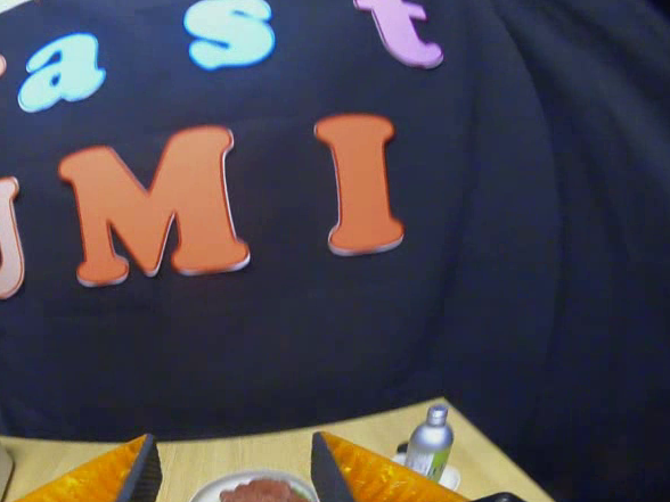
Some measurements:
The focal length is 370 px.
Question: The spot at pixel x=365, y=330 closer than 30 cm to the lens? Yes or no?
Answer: no

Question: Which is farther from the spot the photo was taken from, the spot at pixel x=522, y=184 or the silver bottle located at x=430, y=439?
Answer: The spot at pixel x=522, y=184 is further.

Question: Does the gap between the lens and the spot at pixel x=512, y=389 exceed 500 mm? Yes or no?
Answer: yes

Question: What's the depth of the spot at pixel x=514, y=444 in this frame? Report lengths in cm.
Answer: That's 89 cm.

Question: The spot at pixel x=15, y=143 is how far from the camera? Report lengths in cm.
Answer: Close to 55 cm.

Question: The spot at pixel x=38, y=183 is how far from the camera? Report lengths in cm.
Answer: Roughly 58 cm from the viewpoint.

